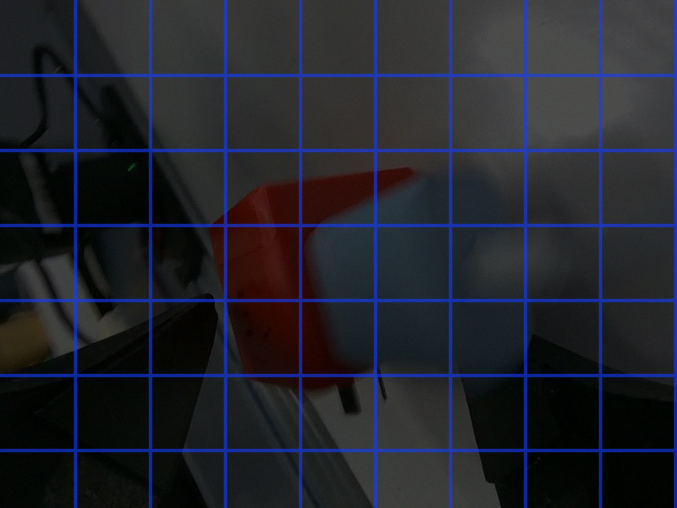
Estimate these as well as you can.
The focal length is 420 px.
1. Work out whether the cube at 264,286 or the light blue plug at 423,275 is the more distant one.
The cube sits farther back.
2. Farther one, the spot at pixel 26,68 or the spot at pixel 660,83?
The spot at pixel 26,68 is the farther one.
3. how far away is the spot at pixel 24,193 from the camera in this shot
It's roughly 29 centimetres from the lens.
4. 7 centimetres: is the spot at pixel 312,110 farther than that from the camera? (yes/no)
Yes.
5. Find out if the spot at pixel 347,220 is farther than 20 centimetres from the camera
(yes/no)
No.
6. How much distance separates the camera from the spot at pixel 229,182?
Depth: 26 centimetres.
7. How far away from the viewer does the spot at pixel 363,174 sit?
Looks like 13 centimetres.
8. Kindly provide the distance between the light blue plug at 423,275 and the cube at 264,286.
Roughly 5 centimetres in a straight line.
